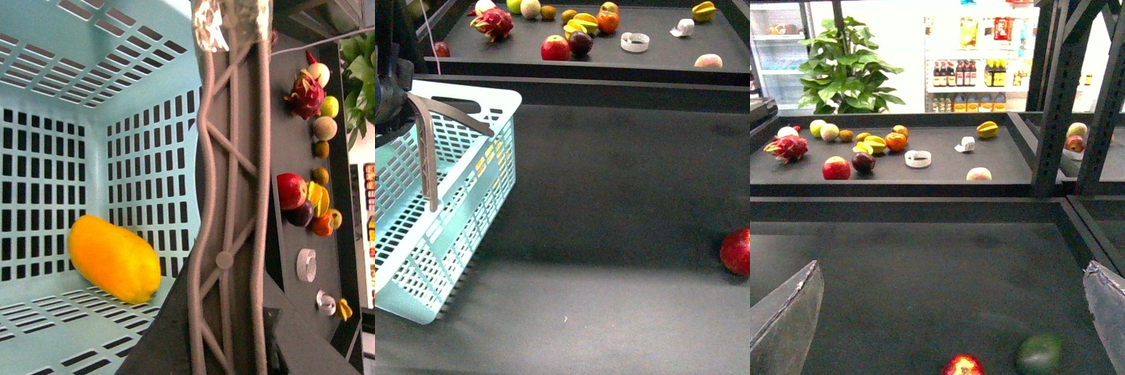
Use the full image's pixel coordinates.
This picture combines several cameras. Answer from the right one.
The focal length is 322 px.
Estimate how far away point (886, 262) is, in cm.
75.2
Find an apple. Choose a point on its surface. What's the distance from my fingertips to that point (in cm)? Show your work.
Where the fingertips would meet: pixel (945, 269), depth ≈ 10.0 cm
Apple: pixel (963, 371), depth ≈ 44.9 cm
Forward = object depth − fingertip depth = 44.9 − 10.0 = 34.9 cm
Right of the fingertips ≈ 5.2 cm
Down from the fingertips ≈ 22.4 cm
Straight-line distance = √(forward² + right² + down²) = √(34.9² + 5.2² + 22.4²) = 41.8 cm
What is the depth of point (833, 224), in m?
0.888
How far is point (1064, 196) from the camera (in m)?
0.929
